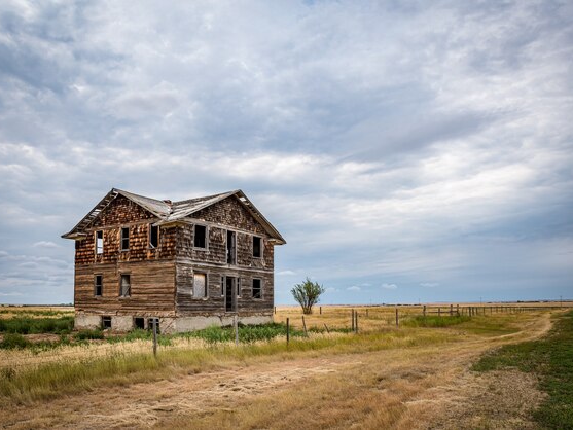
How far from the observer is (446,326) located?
114 ft

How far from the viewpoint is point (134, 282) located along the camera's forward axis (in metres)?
29.9

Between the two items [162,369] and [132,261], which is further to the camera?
[132,261]

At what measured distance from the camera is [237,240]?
3342cm

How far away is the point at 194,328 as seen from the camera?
28582 millimetres

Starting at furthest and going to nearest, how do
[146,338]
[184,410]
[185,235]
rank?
[185,235] > [146,338] > [184,410]

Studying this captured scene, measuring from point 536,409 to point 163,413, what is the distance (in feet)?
23.1

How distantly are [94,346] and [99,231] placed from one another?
46.2 feet

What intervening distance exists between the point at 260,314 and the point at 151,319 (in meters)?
8.99

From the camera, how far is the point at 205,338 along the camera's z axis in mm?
22448

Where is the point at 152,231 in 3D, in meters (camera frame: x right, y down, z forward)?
(-8.23, 1.05, 29.87)

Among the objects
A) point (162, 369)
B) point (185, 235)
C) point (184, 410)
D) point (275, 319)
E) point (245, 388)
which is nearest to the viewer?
point (184, 410)

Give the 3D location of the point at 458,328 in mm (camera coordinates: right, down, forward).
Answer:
(11622, 7708, 33163)

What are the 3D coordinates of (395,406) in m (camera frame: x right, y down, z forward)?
(2.04, 3.59, 9.15)

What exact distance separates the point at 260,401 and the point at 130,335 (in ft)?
55.7

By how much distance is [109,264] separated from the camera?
31.7m

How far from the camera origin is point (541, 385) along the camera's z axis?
11293mm

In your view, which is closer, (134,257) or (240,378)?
(240,378)

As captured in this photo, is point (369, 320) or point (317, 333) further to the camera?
point (369, 320)

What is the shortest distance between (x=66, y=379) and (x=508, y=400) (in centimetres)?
1025

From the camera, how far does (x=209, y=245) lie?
101 ft

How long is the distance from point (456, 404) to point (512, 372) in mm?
4688

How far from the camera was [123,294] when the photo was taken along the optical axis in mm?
30717
